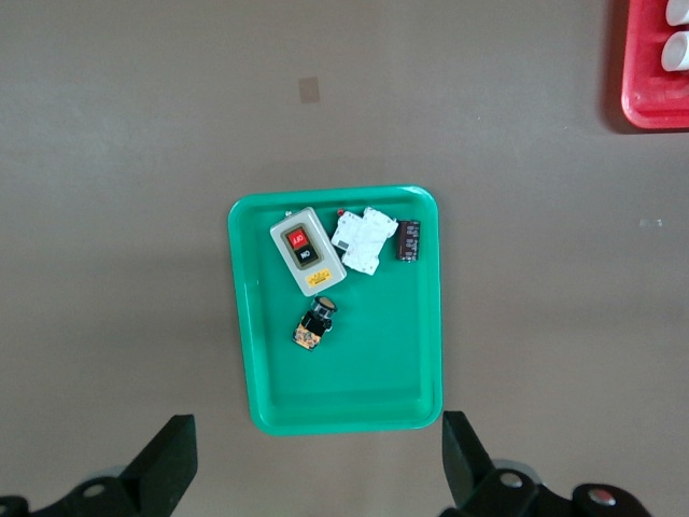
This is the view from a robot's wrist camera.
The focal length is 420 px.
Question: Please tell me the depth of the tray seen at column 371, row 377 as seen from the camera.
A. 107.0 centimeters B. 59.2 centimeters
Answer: B

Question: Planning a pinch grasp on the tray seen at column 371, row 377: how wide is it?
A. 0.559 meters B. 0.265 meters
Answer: B

